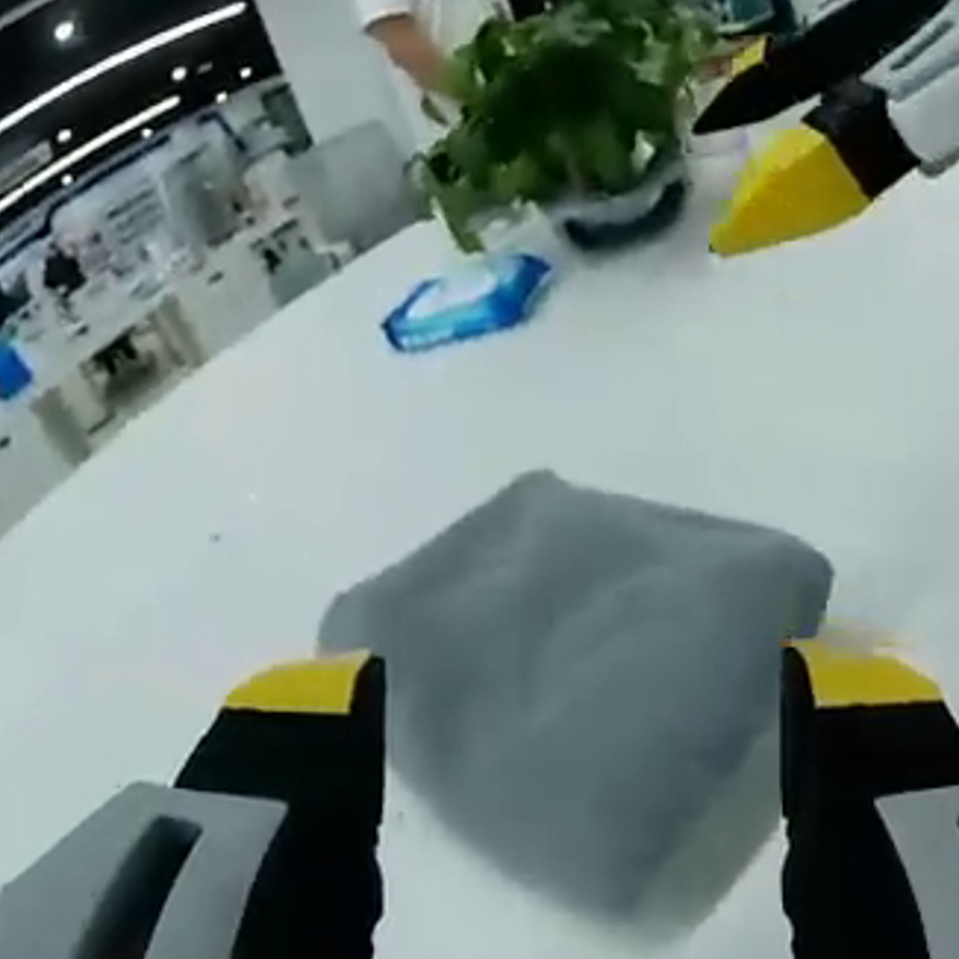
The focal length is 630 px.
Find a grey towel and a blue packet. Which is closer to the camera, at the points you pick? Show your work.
Grey towel: pixel (580, 639), depth ≈ 23.4 cm
Blue packet: pixel (475, 301), depth ≈ 61.3 cm
Depths: 23.4 < 61.3
Closer to the camera: grey towel
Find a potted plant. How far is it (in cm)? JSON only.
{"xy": [575, 89], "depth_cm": 57.6}
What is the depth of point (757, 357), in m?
0.43
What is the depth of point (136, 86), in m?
4.22
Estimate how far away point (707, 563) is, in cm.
23.1
